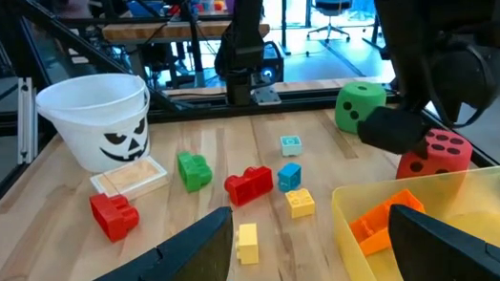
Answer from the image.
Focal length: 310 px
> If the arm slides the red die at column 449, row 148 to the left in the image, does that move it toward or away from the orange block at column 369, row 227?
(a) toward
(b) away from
a
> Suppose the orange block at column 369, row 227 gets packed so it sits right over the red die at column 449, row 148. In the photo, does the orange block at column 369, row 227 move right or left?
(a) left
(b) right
b
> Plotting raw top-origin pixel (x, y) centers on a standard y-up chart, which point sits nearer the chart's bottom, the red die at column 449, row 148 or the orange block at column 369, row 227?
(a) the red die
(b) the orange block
a
